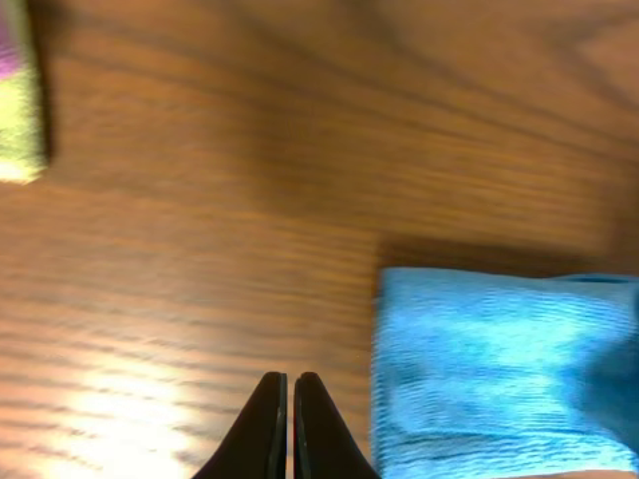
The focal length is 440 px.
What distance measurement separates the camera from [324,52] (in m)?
0.211

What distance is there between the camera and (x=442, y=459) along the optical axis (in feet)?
0.672

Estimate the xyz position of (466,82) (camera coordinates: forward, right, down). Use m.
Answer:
(0.226, 0.074, -0.080)

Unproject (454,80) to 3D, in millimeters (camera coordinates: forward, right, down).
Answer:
(225, 68, -80)

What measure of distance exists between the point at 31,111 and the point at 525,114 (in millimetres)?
235

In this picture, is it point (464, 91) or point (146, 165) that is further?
point (464, 91)

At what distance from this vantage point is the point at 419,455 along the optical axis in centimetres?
20.5

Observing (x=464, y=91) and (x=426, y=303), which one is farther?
(x=464, y=91)

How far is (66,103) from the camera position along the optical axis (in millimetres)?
190

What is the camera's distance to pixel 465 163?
229mm

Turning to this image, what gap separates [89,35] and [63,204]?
0.256ft

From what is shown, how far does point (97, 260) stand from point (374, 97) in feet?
0.509

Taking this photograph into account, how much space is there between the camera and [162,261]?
0.202 meters

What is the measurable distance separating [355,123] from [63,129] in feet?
0.450

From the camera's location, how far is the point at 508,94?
231mm

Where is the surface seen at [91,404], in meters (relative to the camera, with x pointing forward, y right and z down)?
(0.200, -0.109, 0.079)

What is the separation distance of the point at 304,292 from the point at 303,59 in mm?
113

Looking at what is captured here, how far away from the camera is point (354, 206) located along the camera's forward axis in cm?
21.9

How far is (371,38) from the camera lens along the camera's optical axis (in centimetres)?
21.5

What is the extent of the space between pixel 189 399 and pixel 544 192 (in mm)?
212
